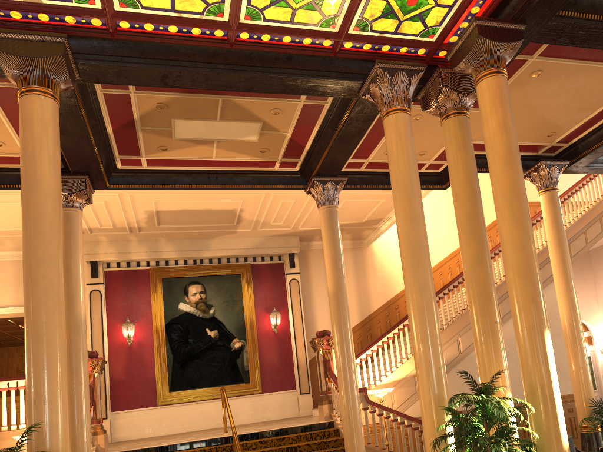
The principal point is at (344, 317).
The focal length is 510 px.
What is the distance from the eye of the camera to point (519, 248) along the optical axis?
5.43 metres

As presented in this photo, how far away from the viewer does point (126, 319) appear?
12.6 metres

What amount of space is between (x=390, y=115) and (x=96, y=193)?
623 cm

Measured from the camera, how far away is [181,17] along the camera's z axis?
17.8 ft

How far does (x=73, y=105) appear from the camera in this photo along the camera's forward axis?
6227 mm

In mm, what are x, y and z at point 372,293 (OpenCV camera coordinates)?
(878, -689, 14833)

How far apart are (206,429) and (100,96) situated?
27.1 feet

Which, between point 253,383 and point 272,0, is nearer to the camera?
point 272,0

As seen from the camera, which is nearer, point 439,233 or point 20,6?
point 20,6

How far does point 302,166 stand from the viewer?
9.29 meters

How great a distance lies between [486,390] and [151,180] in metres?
6.76

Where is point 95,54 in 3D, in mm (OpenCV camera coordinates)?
(-2696, -2830, 5513)

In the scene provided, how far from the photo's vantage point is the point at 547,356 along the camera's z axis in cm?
527

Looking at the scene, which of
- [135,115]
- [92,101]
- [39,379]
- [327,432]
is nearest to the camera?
[39,379]

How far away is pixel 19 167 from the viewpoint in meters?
8.11

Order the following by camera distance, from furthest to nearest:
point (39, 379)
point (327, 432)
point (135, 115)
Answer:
point (327, 432)
point (135, 115)
point (39, 379)

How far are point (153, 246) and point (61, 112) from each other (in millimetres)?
6472

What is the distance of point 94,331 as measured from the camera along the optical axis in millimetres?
12204

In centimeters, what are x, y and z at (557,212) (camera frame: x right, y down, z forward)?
(407, -200, 973)

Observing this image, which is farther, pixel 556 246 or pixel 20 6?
pixel 556 246

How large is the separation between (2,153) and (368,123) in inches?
216

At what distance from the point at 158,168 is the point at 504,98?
5.77 metres

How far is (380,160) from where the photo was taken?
9509 mm
